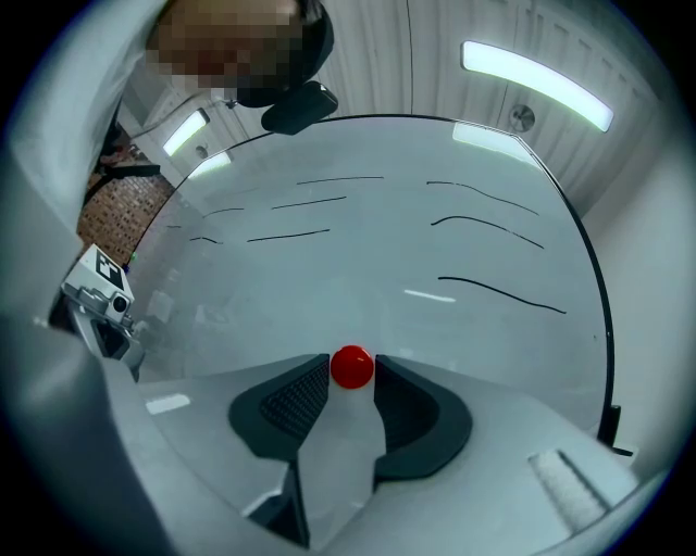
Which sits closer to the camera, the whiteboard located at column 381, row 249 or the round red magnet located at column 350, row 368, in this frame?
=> the round red magnet
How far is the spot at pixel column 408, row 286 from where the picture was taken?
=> 12.6 cm
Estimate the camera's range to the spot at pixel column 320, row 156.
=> 25.1 cm
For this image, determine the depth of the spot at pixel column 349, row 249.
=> 15.1 cm
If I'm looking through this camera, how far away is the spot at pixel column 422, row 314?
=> 11.4 cm
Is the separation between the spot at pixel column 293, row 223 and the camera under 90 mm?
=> no
